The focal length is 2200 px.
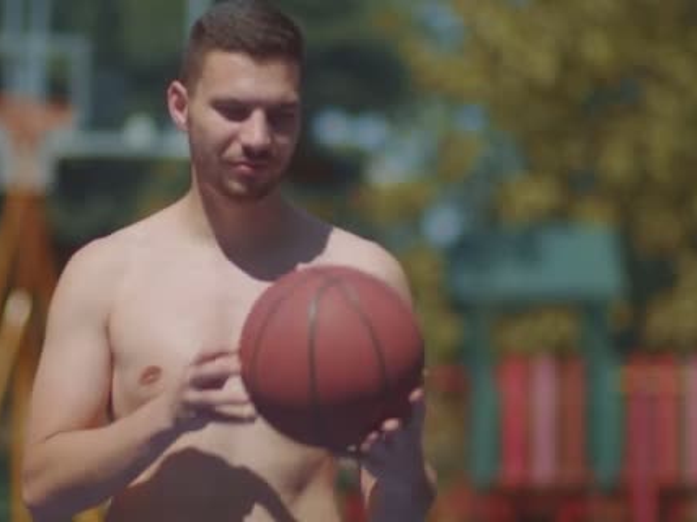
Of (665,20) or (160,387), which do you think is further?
(665,20)

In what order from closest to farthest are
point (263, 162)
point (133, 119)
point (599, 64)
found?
point (263, 162) → point (599, 64) → point (133, 119)

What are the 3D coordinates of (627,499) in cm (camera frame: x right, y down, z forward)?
(249, 213, 1966)

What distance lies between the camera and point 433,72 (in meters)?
27.4

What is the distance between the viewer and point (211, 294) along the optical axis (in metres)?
5.10

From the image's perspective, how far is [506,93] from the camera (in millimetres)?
26776

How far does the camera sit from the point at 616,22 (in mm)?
26362

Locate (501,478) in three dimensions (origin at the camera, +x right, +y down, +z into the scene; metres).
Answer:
(1.33, 1.89, 19.14)

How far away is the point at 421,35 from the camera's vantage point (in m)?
29.3

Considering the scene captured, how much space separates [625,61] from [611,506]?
865 centimetres

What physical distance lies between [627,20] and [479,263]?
756cm

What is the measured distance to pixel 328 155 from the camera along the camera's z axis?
1510 inches

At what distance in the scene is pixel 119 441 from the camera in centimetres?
465

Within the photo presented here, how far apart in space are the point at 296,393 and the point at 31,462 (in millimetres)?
650

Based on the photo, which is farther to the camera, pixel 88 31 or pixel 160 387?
pixel 88 31

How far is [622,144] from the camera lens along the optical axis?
26.4 meters

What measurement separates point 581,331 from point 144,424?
1613 centimetres

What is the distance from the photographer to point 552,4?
26770 millimetres

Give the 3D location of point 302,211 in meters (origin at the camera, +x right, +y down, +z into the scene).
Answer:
(-0.11, -0.12, 5.26)

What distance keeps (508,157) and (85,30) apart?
22.4ft

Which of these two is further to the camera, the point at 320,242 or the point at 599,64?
the point at 599,64

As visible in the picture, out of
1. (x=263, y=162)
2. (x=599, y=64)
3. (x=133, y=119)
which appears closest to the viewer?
(x=263, y=162)

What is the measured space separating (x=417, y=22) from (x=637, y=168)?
4195mm
